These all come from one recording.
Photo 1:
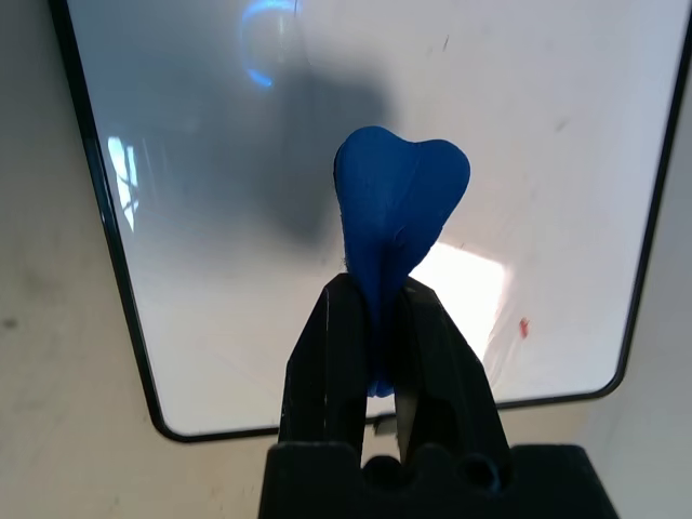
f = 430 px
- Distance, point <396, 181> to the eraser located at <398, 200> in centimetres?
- Approx. 0.5 centimetres.
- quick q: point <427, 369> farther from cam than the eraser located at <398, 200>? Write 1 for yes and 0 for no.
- 0
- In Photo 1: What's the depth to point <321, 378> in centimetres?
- Approx. 7.9 centimetres.
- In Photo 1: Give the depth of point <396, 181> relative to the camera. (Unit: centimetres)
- Approx. 10.7 centimetres.
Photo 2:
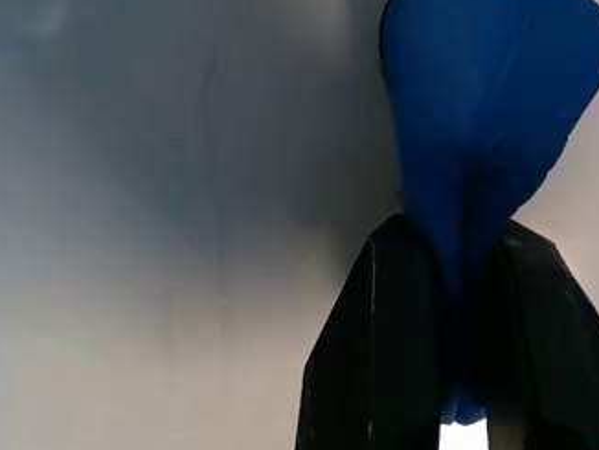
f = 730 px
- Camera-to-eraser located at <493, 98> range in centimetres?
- Approx. 10.3 centimetres.
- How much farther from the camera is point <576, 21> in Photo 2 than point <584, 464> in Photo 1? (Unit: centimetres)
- 4.2 centimetres.
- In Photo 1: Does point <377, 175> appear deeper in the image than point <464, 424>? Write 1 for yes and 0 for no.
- 1
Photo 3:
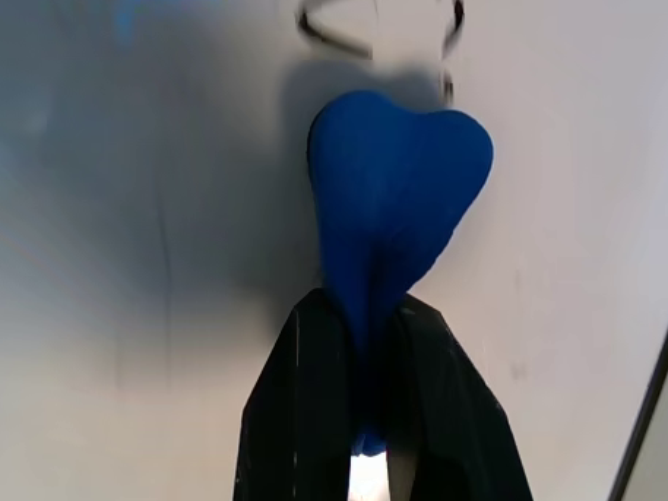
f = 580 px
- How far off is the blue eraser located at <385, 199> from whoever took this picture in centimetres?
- Approx. 10.7 centimetres.
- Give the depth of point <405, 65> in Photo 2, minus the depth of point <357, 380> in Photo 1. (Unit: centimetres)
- 2.4 centimetres.
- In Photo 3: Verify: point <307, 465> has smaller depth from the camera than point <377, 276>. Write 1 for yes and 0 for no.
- 1
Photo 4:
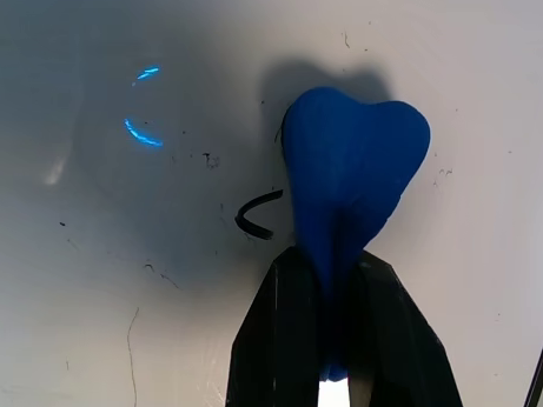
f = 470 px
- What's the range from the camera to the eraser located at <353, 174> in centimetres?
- Approx. 10.7 centimetres.
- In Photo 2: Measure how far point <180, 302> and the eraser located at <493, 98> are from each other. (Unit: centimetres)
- Approx. 6.0 centimetres.
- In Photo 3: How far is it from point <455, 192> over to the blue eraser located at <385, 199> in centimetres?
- Approx. 1.4 centimetres.
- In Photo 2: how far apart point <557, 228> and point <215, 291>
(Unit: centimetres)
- Approx. 6.2 centimetres.
